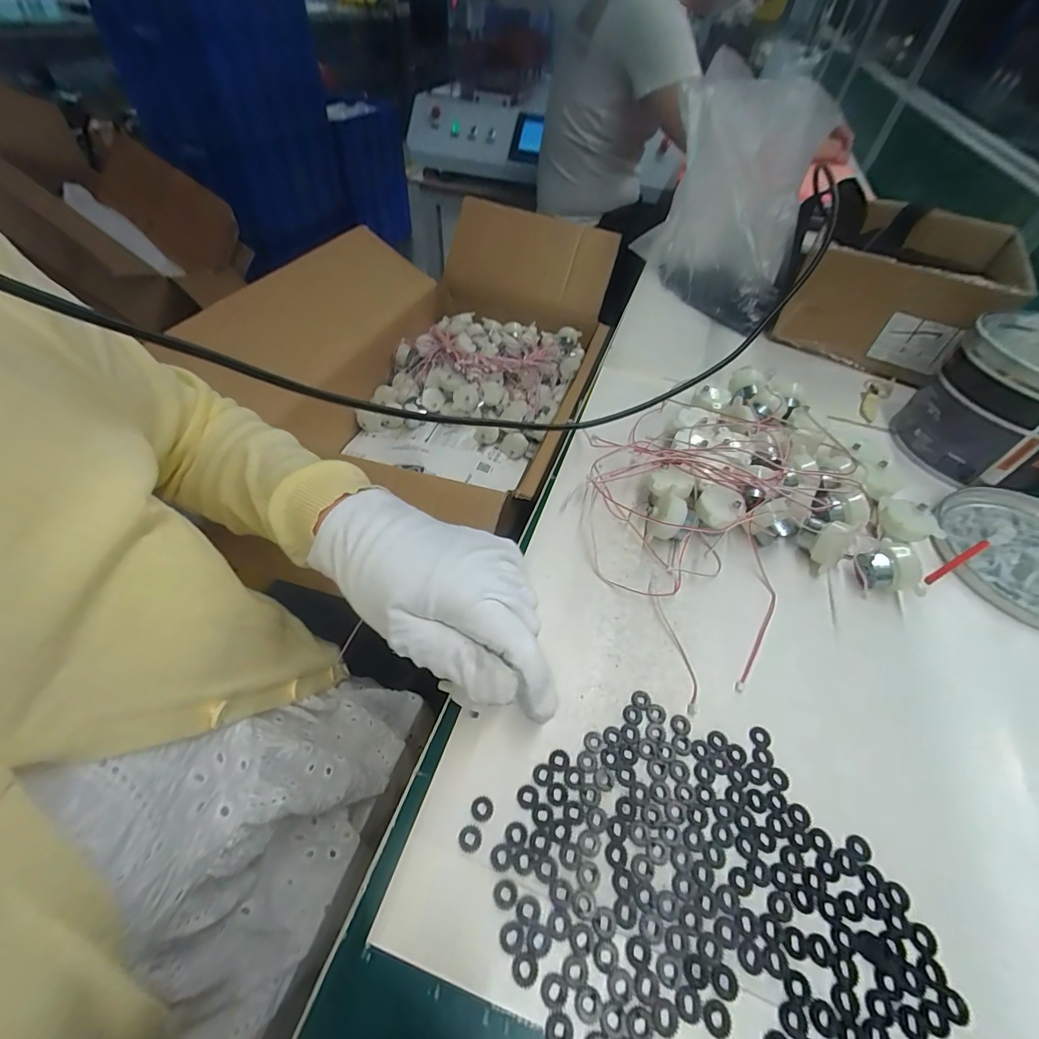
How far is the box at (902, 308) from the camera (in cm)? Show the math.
Edge pixels: (771, 337), (1028, 254)
True size ≈ 30.9 cm
Size in the image = √((1028 - 771)² + (337 - 254)²) = 270 px
Focal length ≈ 460 px
Distance = focal length × true size / size in the image = 460 × 30.9 / 270 = 52.6 cm
